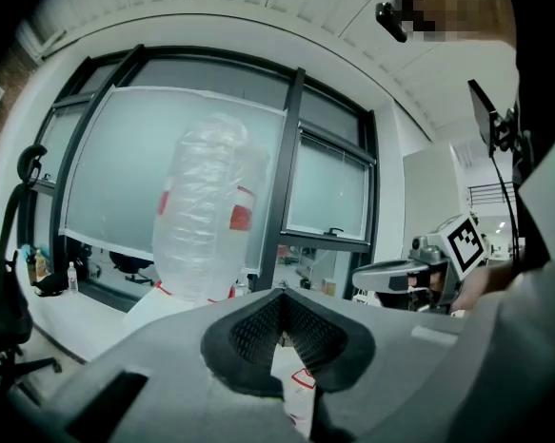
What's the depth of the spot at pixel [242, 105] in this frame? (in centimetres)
The spot at pixel [242, 105] has a depth from the camera of 90 centimetres.
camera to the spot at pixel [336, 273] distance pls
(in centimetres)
The z-distance from the camera to the spot at pixel [336, 273] is 133 centimetres.
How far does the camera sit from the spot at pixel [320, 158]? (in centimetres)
From the viewpoint of this photo, the spot at pixel [320, 158] is 108 centimetres away.
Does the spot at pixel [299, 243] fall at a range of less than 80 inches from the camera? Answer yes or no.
yes
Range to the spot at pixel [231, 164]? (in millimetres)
Measured from the camera, the spot at pixel [231, 164] is 290 millimetres away.
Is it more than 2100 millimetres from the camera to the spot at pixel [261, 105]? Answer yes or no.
no
